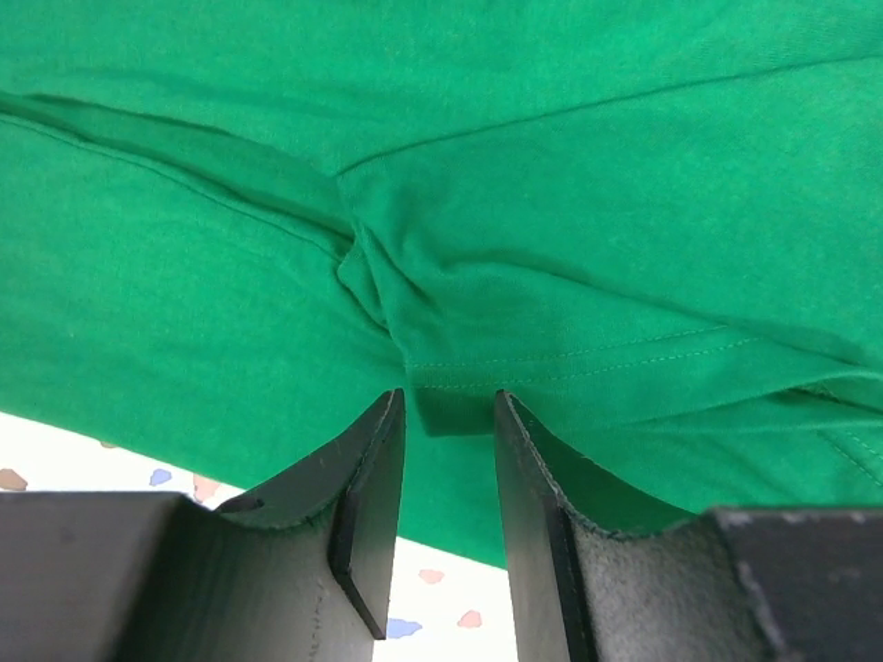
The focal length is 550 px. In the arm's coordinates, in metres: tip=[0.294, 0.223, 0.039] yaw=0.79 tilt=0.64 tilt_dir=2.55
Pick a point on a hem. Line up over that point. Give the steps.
Hem: pixel (449, 403)
Spot straight below the gripper: (452, 393)
Offset right in the image ≈ -0.001 m
Offset up in the image ≈ -0.004 m
Image right, in the arm's axes = (cos(yaw), sin(yaw)) = (cos(0.79), sin(0.79)) = (0.704, 0.710)
Image up, in the arm's axes = (-sin(yaw), cos(yaw)) = (-0.710, 0.704)
Move = offset right · image right + offset up · image up = -0.001 · (0.704, 0.710) + (-0.004) · (-0.710, 0.704) = (0.002, -0.004) m
Goal = tip + move = (0.294, 0.223) + (0.002, -0.004) = (0.296, 0.219) m
Length of the move = √(0.002² + (-0.004)²) = 0.004 m
Lined up before the move (within 0.02 m)? 0.004 < 0.02, so yes
